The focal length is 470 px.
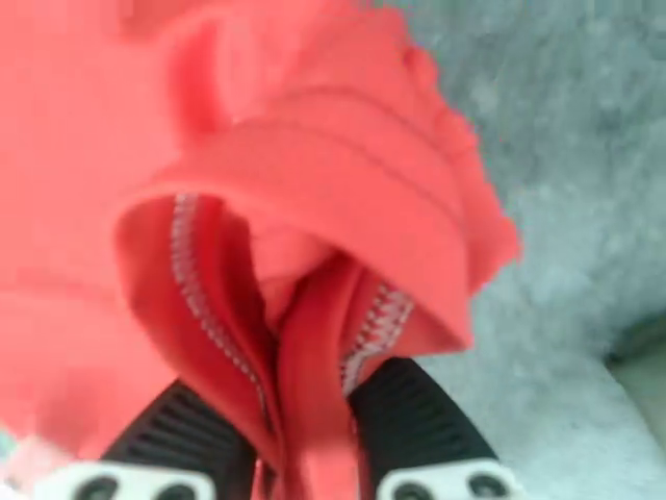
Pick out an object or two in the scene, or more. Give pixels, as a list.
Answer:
- red shirt (312, 186)

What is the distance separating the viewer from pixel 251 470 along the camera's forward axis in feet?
0.292

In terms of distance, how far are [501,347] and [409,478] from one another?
4.36 inches

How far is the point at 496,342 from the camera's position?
0.569ft

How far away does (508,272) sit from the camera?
0.155 m

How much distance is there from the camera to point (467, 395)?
0.191 metres

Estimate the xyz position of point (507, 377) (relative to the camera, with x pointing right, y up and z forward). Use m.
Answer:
(0.064, -0.050, 0.184)

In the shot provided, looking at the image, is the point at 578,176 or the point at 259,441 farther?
the point at 578,176

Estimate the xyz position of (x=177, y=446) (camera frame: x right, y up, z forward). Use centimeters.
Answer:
(-2.9, -3.5, 8.3)

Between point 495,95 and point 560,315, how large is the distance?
0.084 meters

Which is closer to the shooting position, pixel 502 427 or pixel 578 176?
pixel 578 176

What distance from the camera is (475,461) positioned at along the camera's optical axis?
0.257 feet

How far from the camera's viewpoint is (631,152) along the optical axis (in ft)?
0.424

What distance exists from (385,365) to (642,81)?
0.096 metres

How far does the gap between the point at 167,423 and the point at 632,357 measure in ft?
0.483

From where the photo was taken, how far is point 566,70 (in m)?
0.118

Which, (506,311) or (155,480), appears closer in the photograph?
(155,480)

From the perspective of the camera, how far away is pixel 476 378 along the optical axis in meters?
0.185
